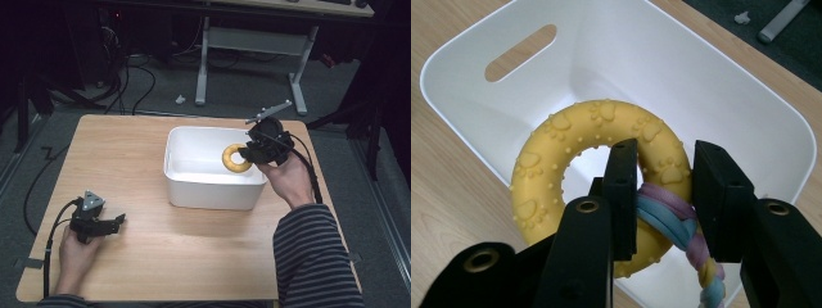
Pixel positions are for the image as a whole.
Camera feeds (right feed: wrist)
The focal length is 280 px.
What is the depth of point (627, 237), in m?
0.079
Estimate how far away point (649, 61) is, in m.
0.289
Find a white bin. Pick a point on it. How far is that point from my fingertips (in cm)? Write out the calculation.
Where the fingertips would meet: at (664, 169), depth: about 11.2 cm
White bin: at (783, 115), depth: about 22.0 cm
Ahead = object depth - fingertip depth = 22.0 - 11.2 = 10.8 cm
Right of the fingertips: about 10.2 cm
Down from the fingertips: about -3.6 cm
Distance = sqrt(ahead^2 + right^2 + down^2) = sqrt(10.8^2 + 10.2^2 + (-3.6)^2) = 15.3 cm
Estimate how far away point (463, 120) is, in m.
0.232
